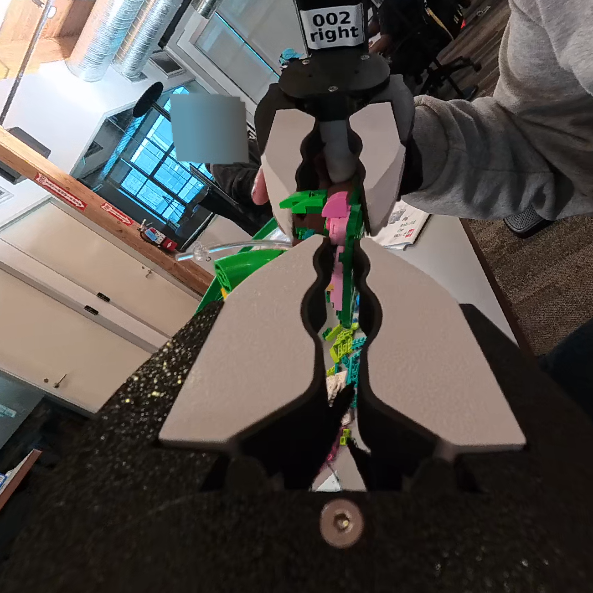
### Which has the lower depth value, the spot at pixel (349, 281) or the spot at pixel (343, 413)?
The spot at pixel (349, 281)

### Depth reading at the spot at pixel (334, 474)? (in cm)
Approximately 39.2 centimeters

### Checking: how far is the spot at pixel (466, 511) from the spot at pixel (343, 413)? (in cm)
Approximately 39.2 centimeters

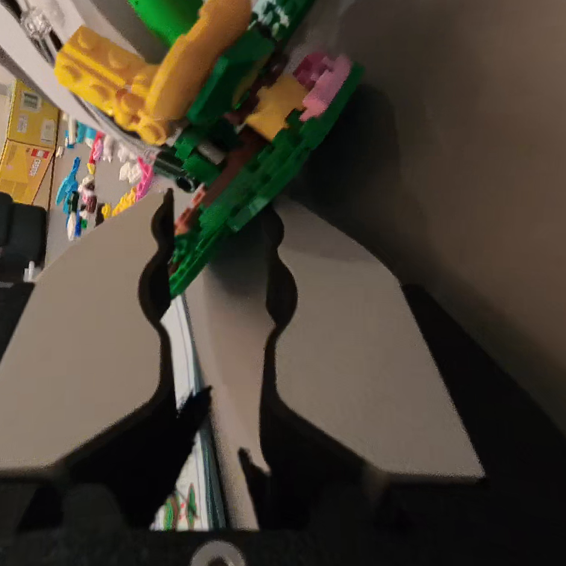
### Which has the lower depth value, the spot at pixel (471, 282) or the spot at pixel (544, 422)?
The spot at pixel (544, 422)

### Depth reading at the spot at pixel (507, 56)? (in cm)
Approximately 10.1 centimeters

### Checking: how far is the spot at pixel (544, 422) from the spot at pixel (487, 525)? (in cm)
Approximately 2.0 centimeters

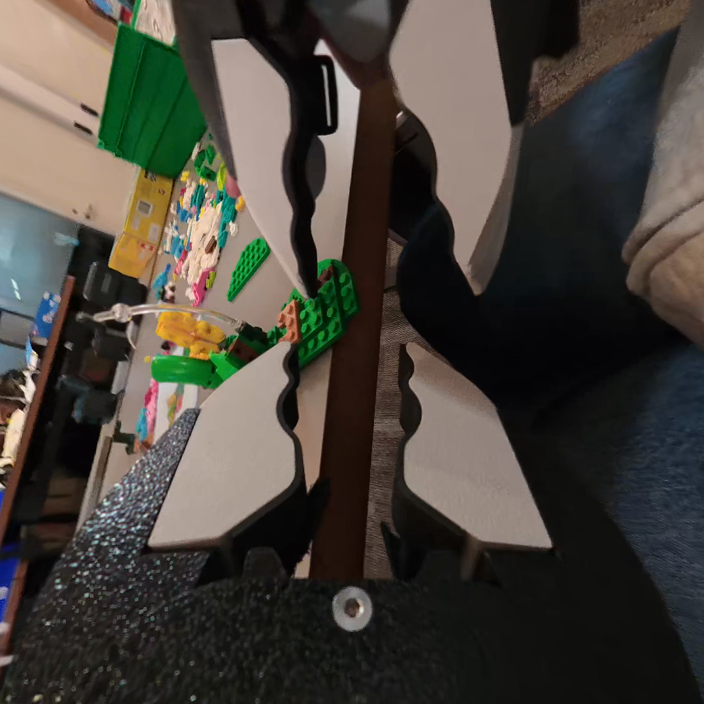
### Which has the lower depth value, the spot at pixel (121, 280) or the spot at pixel (443, 30)?
The spot at pixel (443, 30)

### Depth reading at the spot at pixel (286, 176)? (in cm)
Approximately 13.1 centimeters

### Checking: how far is the spot at pixel (121, 280) from the spot at pixel (584, 146)? (in cm)
Approximately 68.8 centimeters

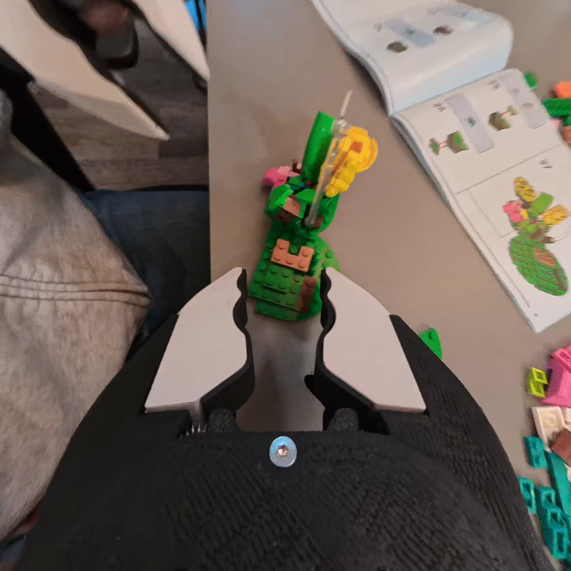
### Which has the lower depth value, the spot at pixel (435, 366) or the spot at pixel (375, 282)?
The spot at pixel (435, 366)

### Depth reading at the spot at pixel (172, 237)? (in cm)
Approximately 29.7 centimeters

### Checking: how far is the spot at pixel (301, 26) from the spot at pixel (172, 237)? (in cm)
Approximately 24.5 centimeters

